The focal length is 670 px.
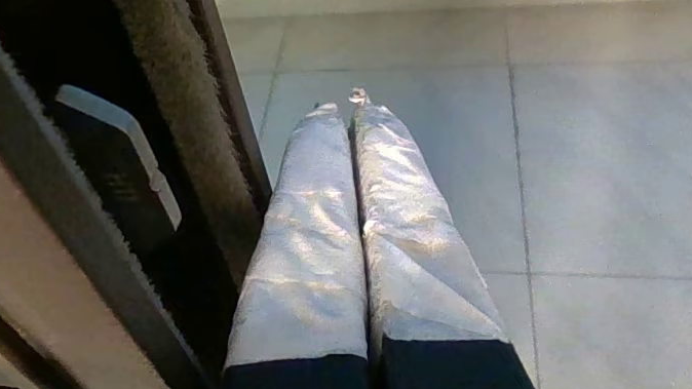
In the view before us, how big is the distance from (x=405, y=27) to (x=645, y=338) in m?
0.939

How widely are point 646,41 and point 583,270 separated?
0.657 meters

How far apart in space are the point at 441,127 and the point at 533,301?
0.452m

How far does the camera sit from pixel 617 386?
1157mm

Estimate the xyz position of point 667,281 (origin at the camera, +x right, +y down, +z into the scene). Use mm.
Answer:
(574, 154, 1257)

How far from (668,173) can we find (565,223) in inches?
9.58

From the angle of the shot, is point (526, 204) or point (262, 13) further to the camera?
point (262, 13)

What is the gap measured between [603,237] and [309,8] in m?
0.966

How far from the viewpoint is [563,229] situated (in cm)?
134.0

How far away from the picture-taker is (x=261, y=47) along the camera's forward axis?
173.3 centimetres

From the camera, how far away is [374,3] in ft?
5.799

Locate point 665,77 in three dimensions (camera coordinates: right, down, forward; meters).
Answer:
(0.712, -0.267, 1.544)

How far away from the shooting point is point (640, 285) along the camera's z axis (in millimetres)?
1256

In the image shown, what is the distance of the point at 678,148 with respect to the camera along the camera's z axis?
1.425m

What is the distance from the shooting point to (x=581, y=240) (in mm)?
1322

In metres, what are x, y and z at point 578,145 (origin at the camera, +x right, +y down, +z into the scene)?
(0.488, -0.109, 1.456)

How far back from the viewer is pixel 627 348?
3.907 ft

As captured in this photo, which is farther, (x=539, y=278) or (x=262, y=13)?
(x=262, y=13)

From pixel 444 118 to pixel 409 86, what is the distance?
132mm

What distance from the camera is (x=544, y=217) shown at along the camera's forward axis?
135.9 centimetres
